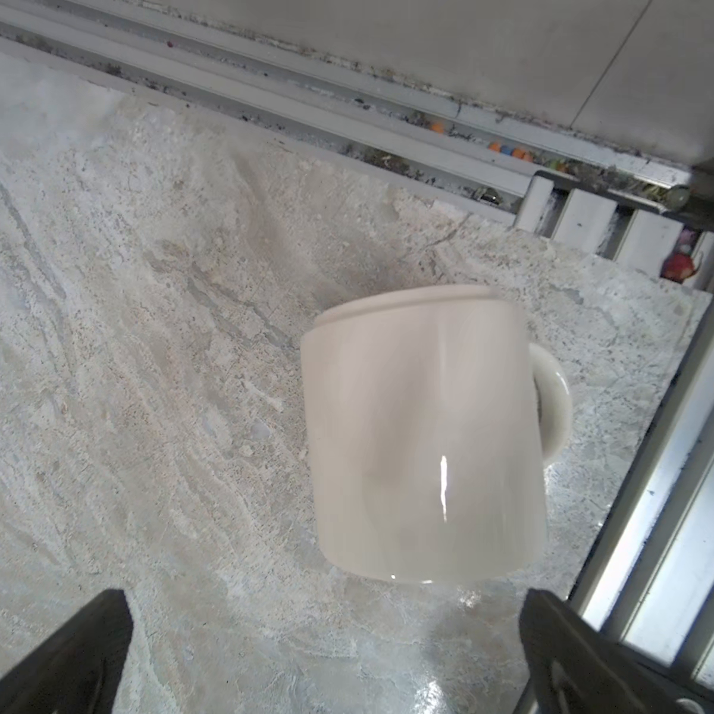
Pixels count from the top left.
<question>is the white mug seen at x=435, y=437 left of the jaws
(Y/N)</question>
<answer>N</answer>
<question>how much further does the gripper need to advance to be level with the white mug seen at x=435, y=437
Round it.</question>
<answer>0.04 m</answer>
